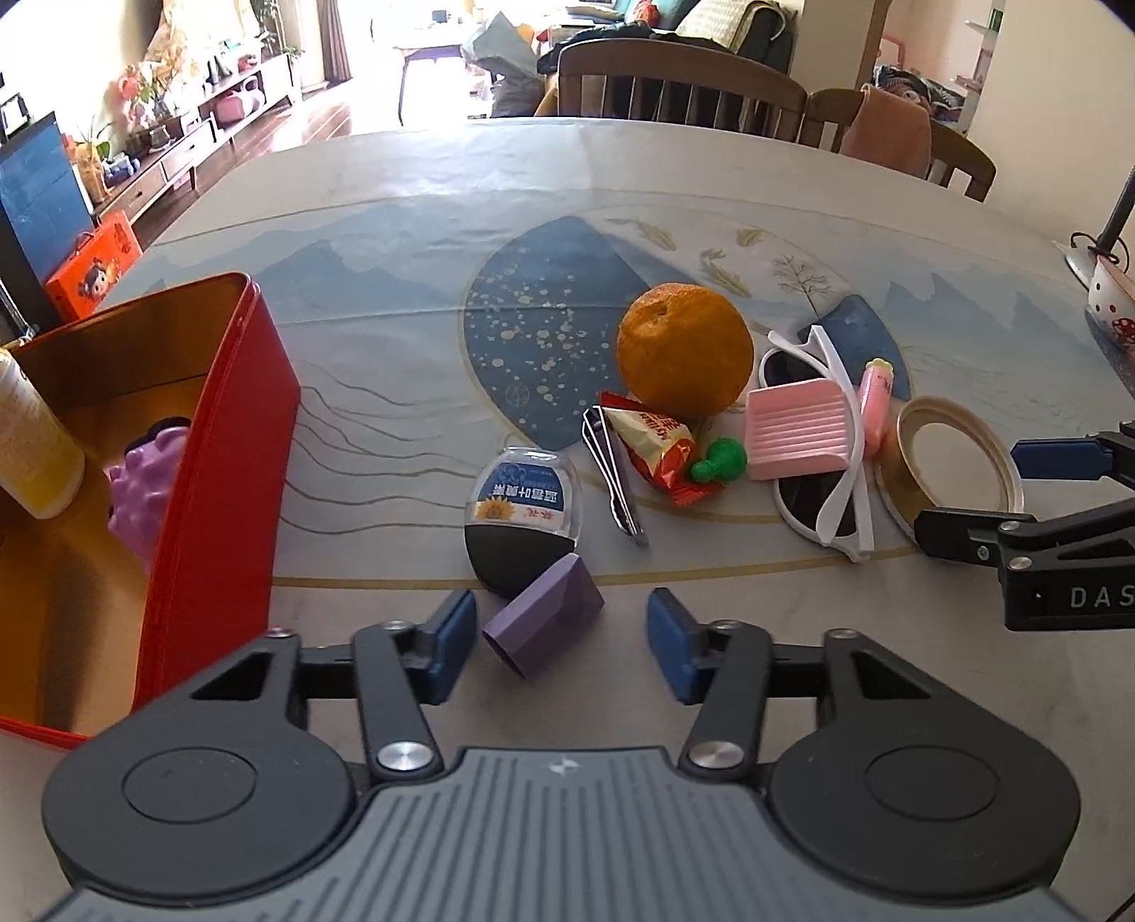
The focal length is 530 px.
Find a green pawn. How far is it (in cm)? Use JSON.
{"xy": [727, 462], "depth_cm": 18.7}
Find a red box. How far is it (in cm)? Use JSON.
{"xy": [198, 350], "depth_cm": 20.2}
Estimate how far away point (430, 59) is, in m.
2.31
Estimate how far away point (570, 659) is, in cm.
15.9
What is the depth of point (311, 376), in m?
0.23
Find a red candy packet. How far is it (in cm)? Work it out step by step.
Location: (660, 443)
Endpoints: (630, 459), (685, 426)
Span in pixels = sqrt((685 - 630)^2 + (459 - 426)^2) = 64 px
Real span: about 2.3 cm
Distance = focal length * real span / span in pixels = 530 * 2.3 / 64 = 19.0 cm
